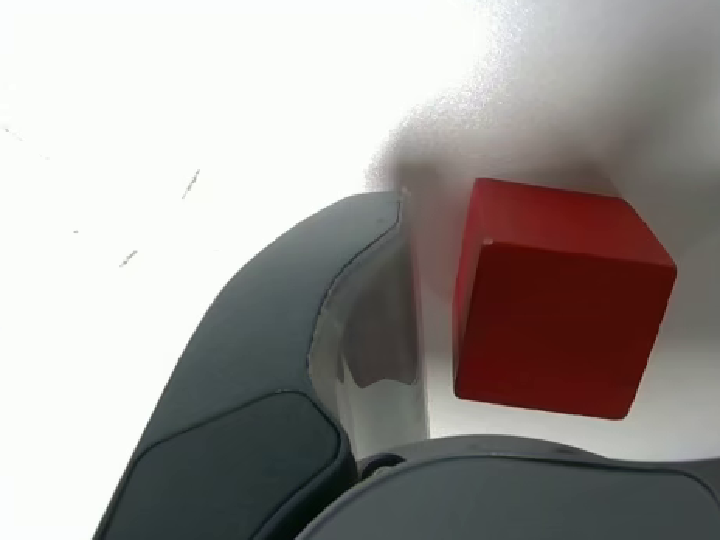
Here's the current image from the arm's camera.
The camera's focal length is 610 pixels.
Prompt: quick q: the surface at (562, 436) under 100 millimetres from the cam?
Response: Nope.

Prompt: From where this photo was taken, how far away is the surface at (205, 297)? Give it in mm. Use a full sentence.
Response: The distance from the camera to the surface at (205, 297) is 177 millimetres.

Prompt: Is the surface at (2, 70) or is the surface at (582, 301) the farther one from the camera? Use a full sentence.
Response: Between the surface at (2, 70) and the surface at (582, 301), the greater distance from the camera belongs to the surface at (2, 70).

